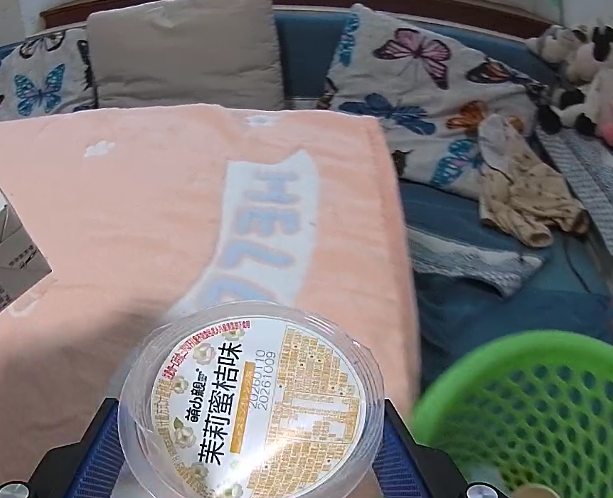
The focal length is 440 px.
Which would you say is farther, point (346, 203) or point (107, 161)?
point (107, 161)

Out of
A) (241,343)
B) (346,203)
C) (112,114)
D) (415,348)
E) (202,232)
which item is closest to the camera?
(241,343)

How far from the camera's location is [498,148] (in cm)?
100.8

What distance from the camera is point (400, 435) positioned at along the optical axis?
98 millimetres

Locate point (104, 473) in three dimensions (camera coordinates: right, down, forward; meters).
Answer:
(-0.047, 0.054, 0.087)

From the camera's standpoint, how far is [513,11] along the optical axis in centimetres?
139.9

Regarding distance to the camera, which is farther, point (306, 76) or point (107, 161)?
point (306, 76)

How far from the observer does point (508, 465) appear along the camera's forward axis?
13.53 inches

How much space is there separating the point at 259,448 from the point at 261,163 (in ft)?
1.280

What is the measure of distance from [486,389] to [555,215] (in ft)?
2.642

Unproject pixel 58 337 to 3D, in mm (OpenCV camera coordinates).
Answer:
(-170, 59, 263)

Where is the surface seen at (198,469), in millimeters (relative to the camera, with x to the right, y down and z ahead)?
(-26, 54, 96)

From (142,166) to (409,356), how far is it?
1.146ft

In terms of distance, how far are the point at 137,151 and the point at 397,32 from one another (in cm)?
88.3

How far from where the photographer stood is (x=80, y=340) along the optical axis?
26.3 cm

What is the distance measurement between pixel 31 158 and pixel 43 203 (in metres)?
0.149

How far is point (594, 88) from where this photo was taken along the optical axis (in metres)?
0.931

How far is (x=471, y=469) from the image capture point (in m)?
0.328

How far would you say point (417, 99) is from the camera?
109.7cm

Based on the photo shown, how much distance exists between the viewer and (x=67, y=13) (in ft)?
4.659

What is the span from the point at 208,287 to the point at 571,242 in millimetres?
911

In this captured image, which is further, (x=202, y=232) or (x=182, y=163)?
(x=182, y=163)

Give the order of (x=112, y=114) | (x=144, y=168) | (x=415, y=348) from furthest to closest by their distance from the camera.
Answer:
(x=112, y=114) → (x=144, y=168) → (x=415, y=348)
